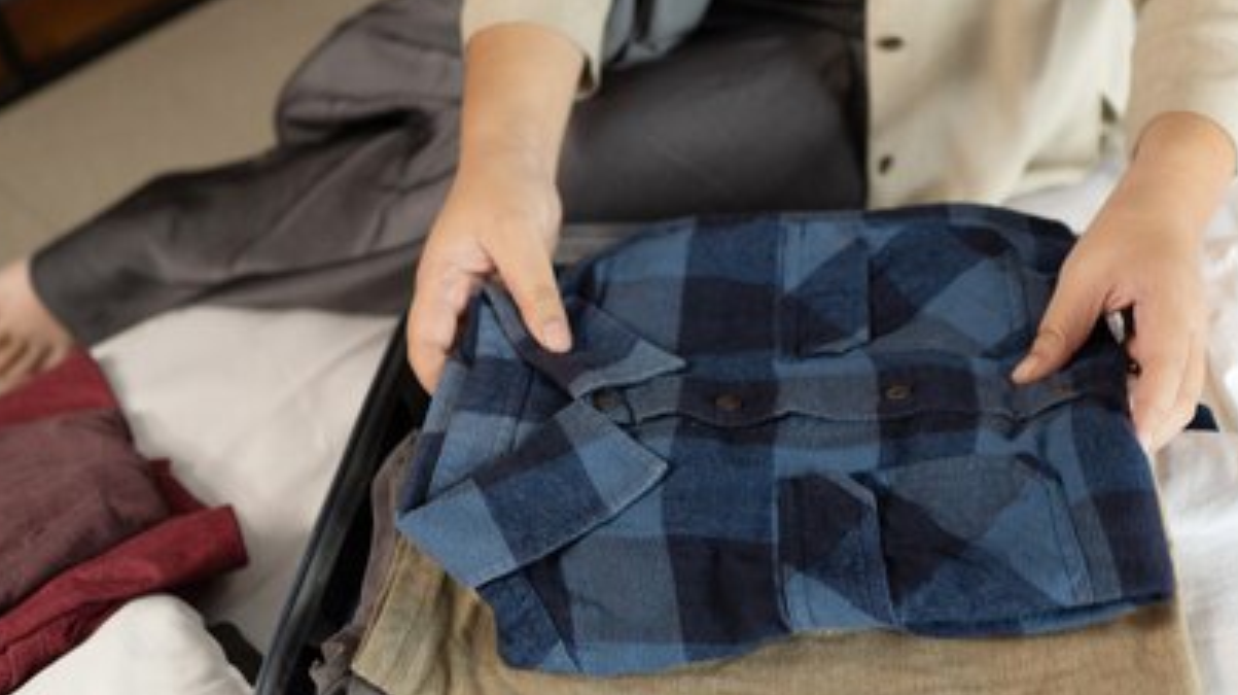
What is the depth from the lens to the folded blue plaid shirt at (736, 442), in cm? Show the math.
Edge pixels: (399, 529), (1147, 456)
True size parallel to the image plane ~ 32.9 cm
Size in the image = sqrt((1147 - 399)**2 + (529 - 456)**2) = 752 px
Focal length ~ 1420 px
Distance from the camera = focal length * true size / size in the image = 1420 * 32.9 / 752 = 62.1 cm
